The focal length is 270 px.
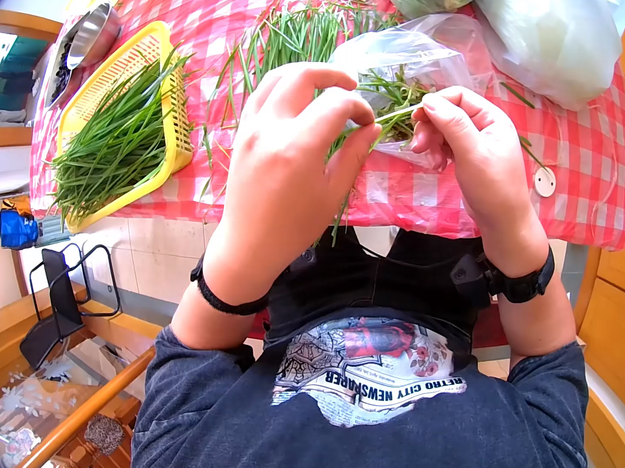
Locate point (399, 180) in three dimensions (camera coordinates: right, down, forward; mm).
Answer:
(100, -62, 291)

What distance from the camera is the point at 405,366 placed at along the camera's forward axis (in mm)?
274

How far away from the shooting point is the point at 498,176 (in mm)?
144

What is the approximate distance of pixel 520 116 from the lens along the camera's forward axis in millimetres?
239

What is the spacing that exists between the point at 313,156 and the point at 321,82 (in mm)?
56

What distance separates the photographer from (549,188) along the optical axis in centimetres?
24.2

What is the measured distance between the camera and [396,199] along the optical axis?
0.969ft

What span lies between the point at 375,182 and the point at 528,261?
0.186 metres

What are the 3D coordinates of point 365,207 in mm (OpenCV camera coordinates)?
(61, -31, 301)

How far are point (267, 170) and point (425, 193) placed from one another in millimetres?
215

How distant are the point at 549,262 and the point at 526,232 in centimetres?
6.0

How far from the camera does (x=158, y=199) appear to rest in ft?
1.170

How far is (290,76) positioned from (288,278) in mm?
397

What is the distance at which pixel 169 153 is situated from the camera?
252mm

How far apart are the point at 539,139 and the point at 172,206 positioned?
20.71 inches

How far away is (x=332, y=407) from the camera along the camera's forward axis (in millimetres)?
212

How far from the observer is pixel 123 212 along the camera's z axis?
403 millimetres

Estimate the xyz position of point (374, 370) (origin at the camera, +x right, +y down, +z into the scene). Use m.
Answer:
(0.068, 0.155, 0.266)
